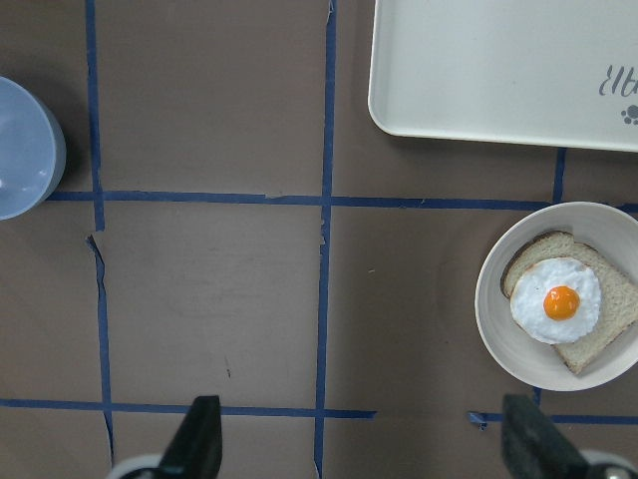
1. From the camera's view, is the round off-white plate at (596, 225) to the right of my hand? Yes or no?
yes
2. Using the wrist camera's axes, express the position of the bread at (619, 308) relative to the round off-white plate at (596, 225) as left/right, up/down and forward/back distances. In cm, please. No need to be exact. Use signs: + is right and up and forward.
[3, -9, 0]
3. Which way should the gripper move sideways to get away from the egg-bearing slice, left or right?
left
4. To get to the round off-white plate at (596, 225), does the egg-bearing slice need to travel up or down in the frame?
up
